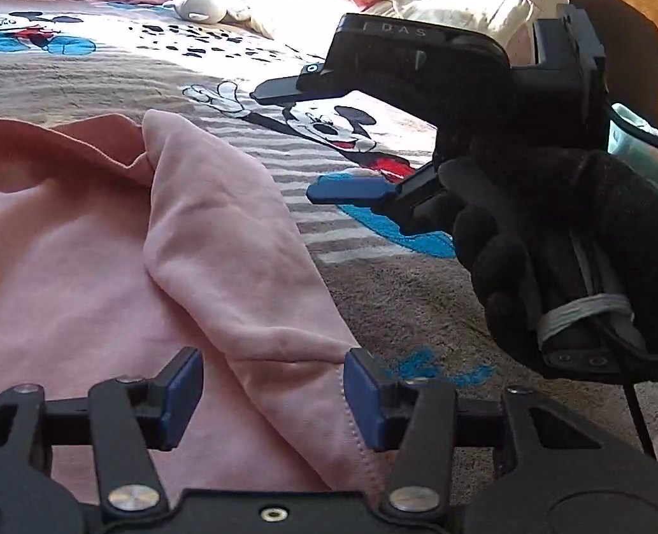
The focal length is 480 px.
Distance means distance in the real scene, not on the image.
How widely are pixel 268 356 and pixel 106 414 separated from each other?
9.2 cm

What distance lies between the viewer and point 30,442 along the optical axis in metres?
0.065

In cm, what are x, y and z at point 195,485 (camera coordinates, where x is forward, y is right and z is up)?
(14.5, -4.4, -7.5)

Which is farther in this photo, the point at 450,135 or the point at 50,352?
the point at 450,135

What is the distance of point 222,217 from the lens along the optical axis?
218 millimetres

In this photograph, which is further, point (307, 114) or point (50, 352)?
point (307, 114)

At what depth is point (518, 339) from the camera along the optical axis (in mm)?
175

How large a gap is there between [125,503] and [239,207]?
18.8 cm

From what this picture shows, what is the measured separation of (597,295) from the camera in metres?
0.158

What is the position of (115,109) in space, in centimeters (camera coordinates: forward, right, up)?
(38.7, -19.4, 14.6)

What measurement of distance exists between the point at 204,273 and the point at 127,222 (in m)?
0.078

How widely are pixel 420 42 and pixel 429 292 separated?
0.167m

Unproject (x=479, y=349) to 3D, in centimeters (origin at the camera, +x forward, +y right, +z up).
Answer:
(27.1, 9.0, -4.9)

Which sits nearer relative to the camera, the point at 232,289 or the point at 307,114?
the point at 232,289

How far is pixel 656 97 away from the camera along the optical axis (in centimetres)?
78.3

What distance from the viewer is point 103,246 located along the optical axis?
0.735 feet

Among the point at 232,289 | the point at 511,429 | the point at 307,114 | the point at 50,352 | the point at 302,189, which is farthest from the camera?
the point at 307,114

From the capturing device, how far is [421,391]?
0.095 m

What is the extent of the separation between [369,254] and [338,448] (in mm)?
180

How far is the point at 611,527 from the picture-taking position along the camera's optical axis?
0.166ft

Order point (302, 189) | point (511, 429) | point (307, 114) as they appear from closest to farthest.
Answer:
point (511, 429) → point (302, 189) → point (307, 114)

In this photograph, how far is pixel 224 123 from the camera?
440 millimetres

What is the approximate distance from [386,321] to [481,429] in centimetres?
17.1
